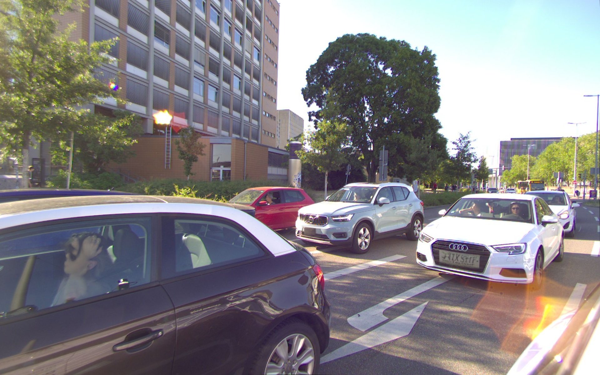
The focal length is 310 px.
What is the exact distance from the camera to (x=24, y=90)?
24.5 feet

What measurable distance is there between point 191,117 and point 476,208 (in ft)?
125

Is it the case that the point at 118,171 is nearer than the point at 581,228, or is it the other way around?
the point at 581,228

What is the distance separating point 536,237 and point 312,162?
11.2 meters

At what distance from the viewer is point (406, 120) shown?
34608 mm

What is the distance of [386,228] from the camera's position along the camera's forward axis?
25.4ft

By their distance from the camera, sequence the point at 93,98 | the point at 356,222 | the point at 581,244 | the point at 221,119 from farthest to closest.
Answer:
the point at 221,119 → the point at 93,98 → the point at 581,244 → the point at 356,222

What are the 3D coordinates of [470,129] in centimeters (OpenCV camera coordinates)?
(1805, -542, 3209)

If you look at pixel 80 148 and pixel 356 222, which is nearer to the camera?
pixel 356 222

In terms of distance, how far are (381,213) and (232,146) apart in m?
21.4

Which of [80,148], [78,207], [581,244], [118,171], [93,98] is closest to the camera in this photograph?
[78,207]

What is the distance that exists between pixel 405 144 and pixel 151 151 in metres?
26.2

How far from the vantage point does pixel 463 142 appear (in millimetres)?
32626

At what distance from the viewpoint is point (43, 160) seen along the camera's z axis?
24.1 meters

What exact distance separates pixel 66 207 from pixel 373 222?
666 cm

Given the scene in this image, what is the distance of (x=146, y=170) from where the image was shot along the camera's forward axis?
29.2 m

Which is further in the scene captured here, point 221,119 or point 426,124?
point 221,119

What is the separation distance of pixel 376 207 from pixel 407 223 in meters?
1.55

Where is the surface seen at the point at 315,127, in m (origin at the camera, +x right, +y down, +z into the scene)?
(1.00, -2.71, 15.57)

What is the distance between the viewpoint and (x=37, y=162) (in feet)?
79.4

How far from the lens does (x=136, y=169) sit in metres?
29.4

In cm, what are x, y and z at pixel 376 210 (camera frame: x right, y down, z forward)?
(195, 63, 747)

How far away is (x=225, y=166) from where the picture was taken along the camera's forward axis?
30778mm
